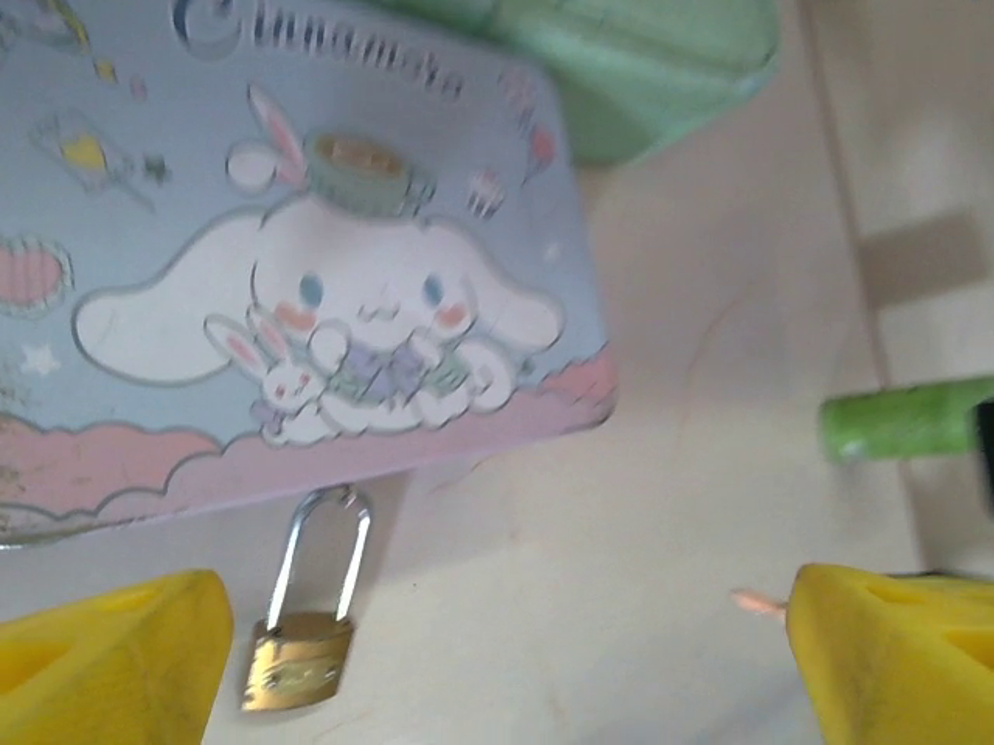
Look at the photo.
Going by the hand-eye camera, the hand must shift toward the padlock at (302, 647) down.
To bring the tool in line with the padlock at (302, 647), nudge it left.
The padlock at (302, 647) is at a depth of one hundred seventy-eight millimetres.
